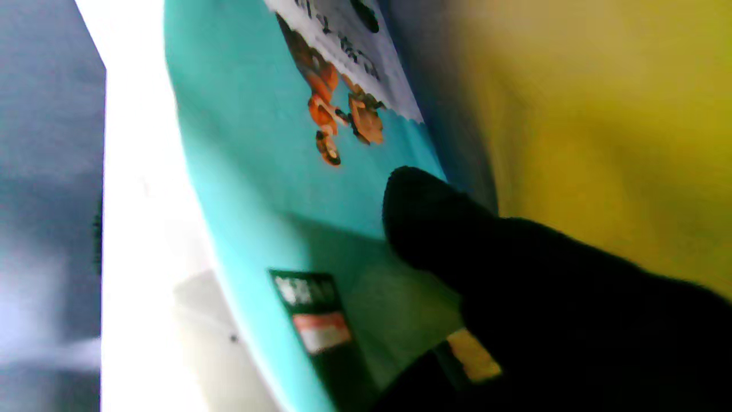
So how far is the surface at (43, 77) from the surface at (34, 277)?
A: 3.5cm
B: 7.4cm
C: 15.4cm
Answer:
B
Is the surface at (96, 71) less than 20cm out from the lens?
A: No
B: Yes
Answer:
B
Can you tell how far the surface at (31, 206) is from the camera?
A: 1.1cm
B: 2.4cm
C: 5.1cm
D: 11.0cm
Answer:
D
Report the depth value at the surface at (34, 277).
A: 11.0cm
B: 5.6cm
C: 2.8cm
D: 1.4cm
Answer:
A
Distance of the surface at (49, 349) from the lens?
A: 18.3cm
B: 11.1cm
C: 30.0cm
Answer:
B
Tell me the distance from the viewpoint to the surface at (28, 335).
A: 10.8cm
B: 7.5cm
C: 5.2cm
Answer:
A
